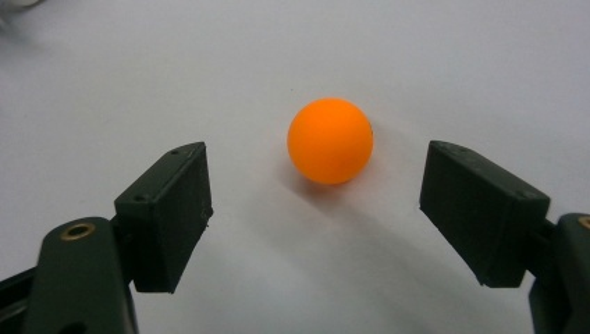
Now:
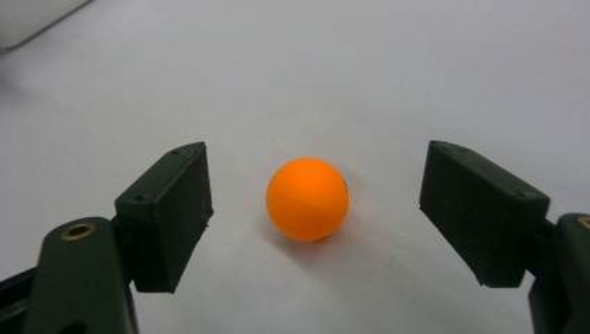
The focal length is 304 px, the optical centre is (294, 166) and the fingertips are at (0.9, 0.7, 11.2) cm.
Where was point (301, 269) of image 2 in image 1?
[321, 213]
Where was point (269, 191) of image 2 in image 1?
[290, 135]
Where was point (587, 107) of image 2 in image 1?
out of view
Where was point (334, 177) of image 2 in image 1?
[358, 121]
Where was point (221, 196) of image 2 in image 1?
[240, 146]
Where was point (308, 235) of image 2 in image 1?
[329, 179]
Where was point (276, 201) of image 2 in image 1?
[297, 145]
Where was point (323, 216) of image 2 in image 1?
[345, 160]
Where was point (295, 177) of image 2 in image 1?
[317, 121]
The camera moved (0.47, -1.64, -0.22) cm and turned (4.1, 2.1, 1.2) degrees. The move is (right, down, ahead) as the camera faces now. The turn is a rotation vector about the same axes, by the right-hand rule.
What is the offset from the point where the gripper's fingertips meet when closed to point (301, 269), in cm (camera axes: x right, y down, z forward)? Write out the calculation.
Match in image 1: (321, 213)
Lens distortion: small
With the camera's turn undone = (321, 213) rotated by (-4.1, -2.1, -1.2) degrees = (311, 235)
Disparity in y = 235 − 269 = -34 px
Pixels from centre = 235 − 166 = 69 px
Depth = (focal length × move down − pixels from centre × move ahead) / disparity = (304 × (-1.64) − 69 × (-0.22)) / (-34) = (-498.56 − (-15.18)) / (-34) = -483.38 / (-34) = 14.2 cm
Right of the camera = (x − centre x) × depth / focal length = (301 − 294) × 14.2 / 304 = 0.3 cm
Down from the camera = (y − centre y) × depth / focal length = (269 − 166) × 14.2 / 304 = 4.8 cm
From the fingertips = (right, down, depth) − fingertips = (0.3, 4.8, 14.2) − (0.9, 0.7, 11.2) = (-0.6, 4.1, 3.0) cm
Would the fingertips close on that exact spot? no
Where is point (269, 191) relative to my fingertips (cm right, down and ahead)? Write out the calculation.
Match in image 1: (290, 135)
Lens distortion: small
With the camera's turn undone = (290, 135) rotated by (-4.1, -2.1, -1.2) degrees = (278, 157)
Disparity in y = 157 − 191 = -34 px
Pixels from centre = 157 − 166 = -9 px
Depth = (focal length × move down − pixels from centre × move ahead) / disparity = (304 × (-1.64) − (-9) × (-0.22)) / (-34) = (-498.56 − 1.98) / (-34) = -500.54 / (-34) = 14.7 cm
Right of the camera = (x − centre x) × depth / focal length = (269 − 294) × 14.7 / 304 = -1.2 cm
Down from the camera = (y − centre y) × depth / focal length = (191 − 166) × 14.7 / 304 = 1.2 cm
From the fingertips = (right, down, depth) − fingertips = (-1.2, 1.2, 14.7) − (0.9, 0.7, 11.2) = (-2.1, 0.5, 3.5) cm
Would the fingertips close on that exact spot? no
